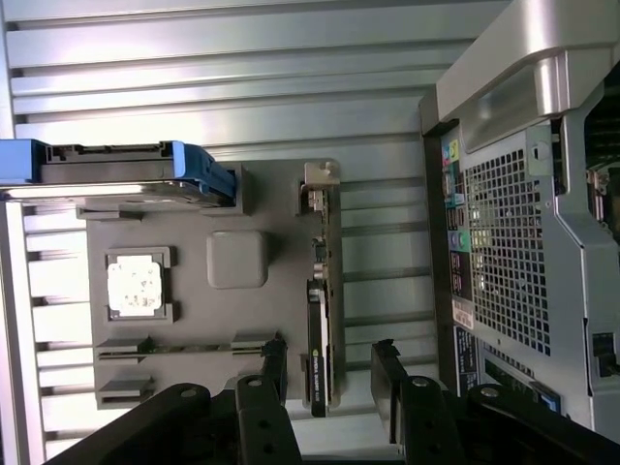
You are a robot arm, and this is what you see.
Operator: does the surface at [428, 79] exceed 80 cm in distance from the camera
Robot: Nope
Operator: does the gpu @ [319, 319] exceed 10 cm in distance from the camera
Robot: Yep
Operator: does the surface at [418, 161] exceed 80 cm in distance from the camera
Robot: Nope
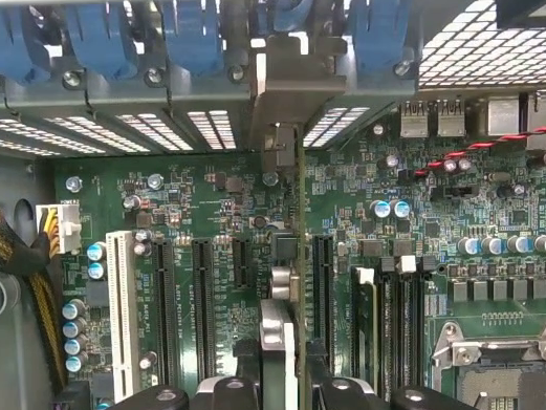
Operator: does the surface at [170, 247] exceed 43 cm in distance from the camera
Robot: Nope
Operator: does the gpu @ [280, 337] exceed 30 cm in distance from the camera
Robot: Nope
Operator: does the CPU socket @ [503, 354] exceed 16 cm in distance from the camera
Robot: Yep
